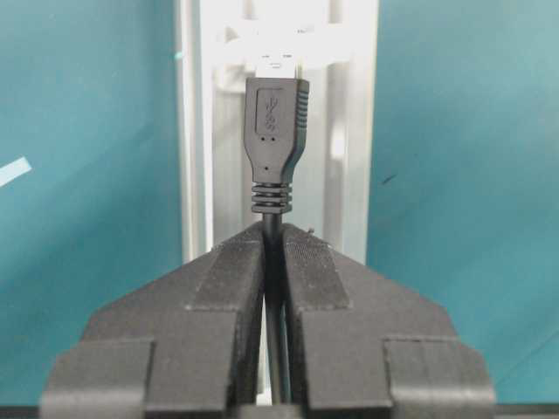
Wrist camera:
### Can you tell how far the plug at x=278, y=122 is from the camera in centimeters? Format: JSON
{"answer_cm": 12.8}

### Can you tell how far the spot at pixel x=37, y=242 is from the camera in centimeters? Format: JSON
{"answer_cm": 18.0}

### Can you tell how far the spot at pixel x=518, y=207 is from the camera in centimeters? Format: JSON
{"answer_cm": 27.5}

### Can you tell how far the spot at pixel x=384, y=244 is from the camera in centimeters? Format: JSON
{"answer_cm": 24.5}

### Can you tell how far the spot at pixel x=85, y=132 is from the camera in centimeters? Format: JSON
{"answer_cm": 17.9}

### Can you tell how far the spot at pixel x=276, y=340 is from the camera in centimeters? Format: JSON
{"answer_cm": 13.7}

